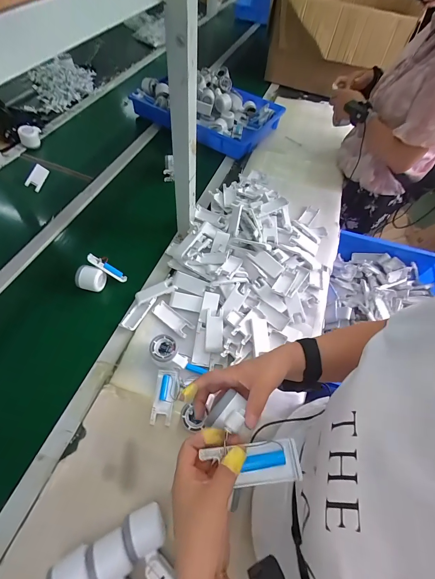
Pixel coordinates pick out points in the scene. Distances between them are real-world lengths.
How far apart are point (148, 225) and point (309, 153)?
0.666 meters

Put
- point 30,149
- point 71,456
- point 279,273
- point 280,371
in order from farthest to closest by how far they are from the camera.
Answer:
point 30,149 → point 279,273 → point 71,456 → point 280,371

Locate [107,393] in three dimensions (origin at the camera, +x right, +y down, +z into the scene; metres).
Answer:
(-0.220, 0.209, 0.562)

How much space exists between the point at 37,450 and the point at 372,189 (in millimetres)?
1119

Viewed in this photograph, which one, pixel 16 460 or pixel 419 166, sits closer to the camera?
pixel 16 460

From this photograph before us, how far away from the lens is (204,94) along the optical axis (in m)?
1.000

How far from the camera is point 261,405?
0.347 m

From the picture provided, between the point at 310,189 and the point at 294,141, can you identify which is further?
the point at 294,141

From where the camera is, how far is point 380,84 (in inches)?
32.86

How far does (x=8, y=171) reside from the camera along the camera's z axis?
883 mm

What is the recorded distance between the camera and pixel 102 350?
2.029ft

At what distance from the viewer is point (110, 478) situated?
0.500 m

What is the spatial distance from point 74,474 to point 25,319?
1.062 feet

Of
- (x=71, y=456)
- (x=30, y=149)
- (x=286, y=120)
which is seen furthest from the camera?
(x=286, y=120)

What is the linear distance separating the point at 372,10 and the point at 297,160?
0.547 m

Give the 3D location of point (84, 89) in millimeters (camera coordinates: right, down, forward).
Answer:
(-504, -756, 1057)

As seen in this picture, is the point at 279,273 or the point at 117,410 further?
the point at 279,273

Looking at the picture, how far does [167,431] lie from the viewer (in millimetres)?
529

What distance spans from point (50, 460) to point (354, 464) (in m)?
0.519

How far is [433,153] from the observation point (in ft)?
2.631

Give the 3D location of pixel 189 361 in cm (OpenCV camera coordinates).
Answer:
(-6.2, 15.7, 61.0)

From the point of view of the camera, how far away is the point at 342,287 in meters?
0.838

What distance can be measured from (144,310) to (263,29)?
183.3 centimetres
